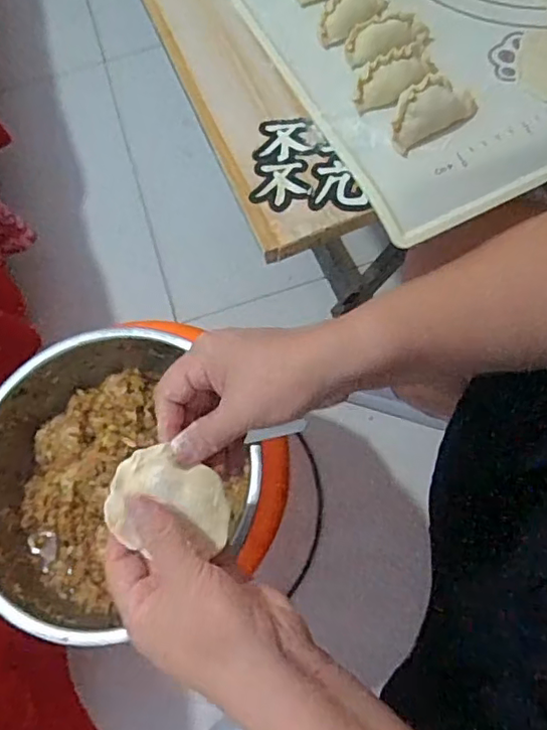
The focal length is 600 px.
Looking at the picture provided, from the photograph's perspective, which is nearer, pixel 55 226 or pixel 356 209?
pixel 356 209

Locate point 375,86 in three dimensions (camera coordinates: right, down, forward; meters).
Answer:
(0.066, -0.181, 0.374)

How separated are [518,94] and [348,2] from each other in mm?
133

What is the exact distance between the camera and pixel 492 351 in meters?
0.35

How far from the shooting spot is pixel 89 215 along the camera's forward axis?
1.10 meters

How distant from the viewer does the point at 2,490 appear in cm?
51.0

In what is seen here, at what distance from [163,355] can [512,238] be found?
305mm

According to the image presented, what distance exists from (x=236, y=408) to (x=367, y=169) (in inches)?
6.54

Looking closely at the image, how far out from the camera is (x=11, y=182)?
1.04 metres

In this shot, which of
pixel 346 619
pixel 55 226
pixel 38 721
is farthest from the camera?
pixel 55 226

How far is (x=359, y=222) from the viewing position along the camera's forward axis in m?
0.36

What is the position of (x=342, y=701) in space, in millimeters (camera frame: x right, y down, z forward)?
(32, 153, 296)

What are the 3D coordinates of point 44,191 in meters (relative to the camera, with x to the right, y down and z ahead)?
(-0.417, -0.318, 1.070)

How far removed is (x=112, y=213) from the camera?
111.3 cm

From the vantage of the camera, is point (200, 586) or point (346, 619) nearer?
point (200, 586)

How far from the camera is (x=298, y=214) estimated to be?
36.0 centimetres

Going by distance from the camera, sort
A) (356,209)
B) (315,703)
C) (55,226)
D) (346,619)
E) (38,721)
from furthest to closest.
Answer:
(55,226) → (346,619) → (38,721) → (356,209) → (315,703)

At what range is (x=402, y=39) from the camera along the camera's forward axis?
396mm

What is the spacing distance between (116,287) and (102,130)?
0.979ft

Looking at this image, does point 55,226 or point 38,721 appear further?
point 55,226

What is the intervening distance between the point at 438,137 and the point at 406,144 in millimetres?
22

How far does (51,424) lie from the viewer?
52.4 cm

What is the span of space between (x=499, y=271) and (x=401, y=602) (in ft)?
1.83
